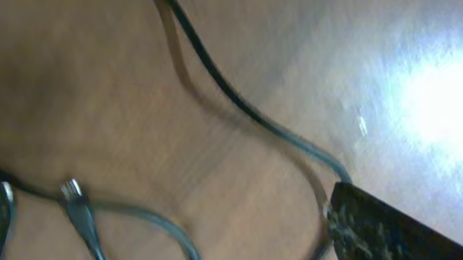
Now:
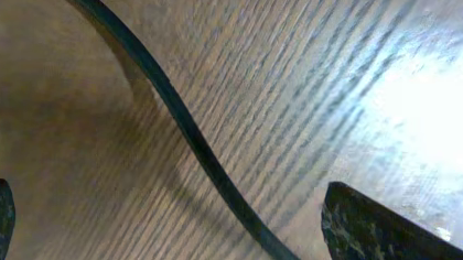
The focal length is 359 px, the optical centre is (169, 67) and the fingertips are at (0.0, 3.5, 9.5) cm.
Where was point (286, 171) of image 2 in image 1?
[259, 66]
